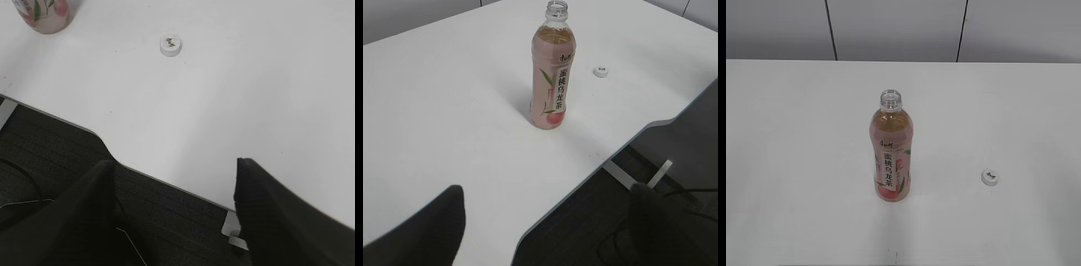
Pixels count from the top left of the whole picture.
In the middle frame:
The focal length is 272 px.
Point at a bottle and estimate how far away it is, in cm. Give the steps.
Location: (553, 72)
Edges: (532, 64), (571, 65)
Size in pixels = sqrt((571 - 532)^2 + (65 - 64)^2) = 39 px
True size: about 5.4 cm
Distance = focal length * true size / size in pixels = 272 * 5.4 / 39 = 37.7 cm
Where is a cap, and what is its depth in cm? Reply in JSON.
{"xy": [601, 70], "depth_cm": 56.5}
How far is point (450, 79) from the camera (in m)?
0.544
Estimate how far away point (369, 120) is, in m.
0.462
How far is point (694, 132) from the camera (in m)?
0.958
